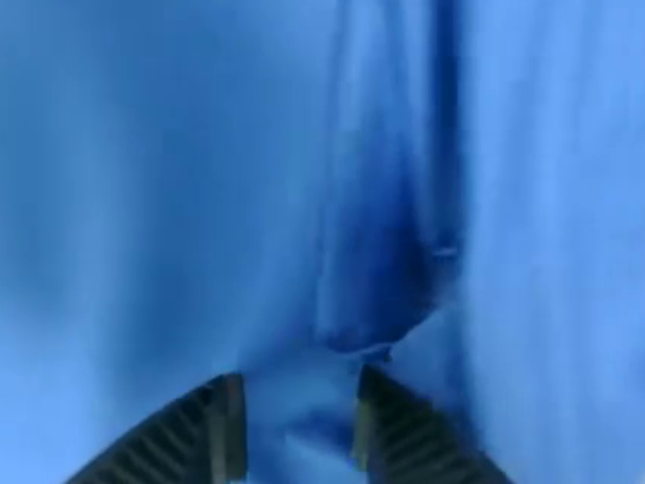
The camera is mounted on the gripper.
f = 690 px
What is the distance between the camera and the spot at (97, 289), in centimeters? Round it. 12
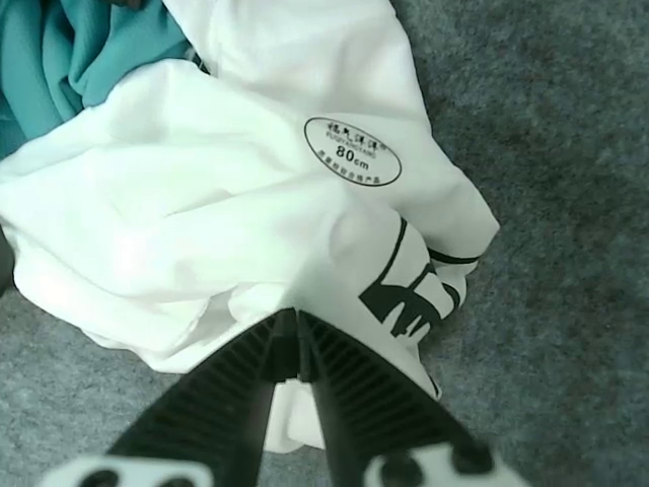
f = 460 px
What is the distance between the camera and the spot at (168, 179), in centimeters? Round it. 14
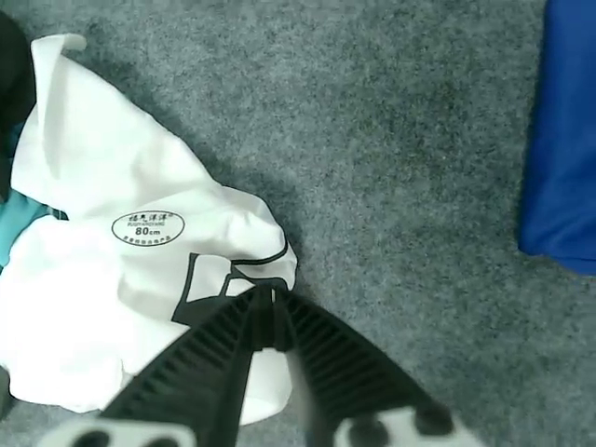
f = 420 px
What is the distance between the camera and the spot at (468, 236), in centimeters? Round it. 25
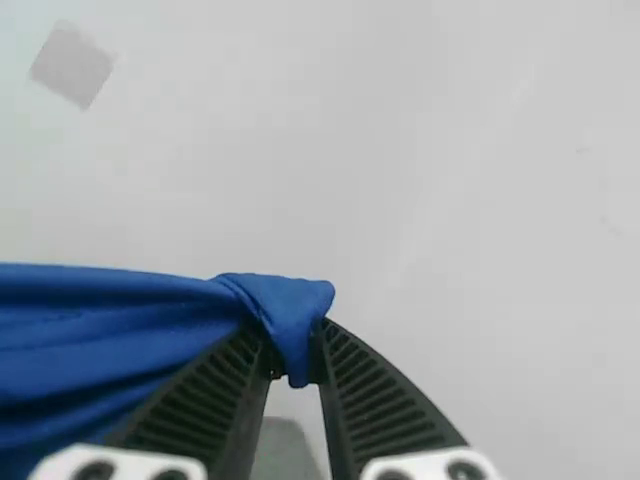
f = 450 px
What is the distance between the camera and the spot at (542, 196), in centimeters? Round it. 58
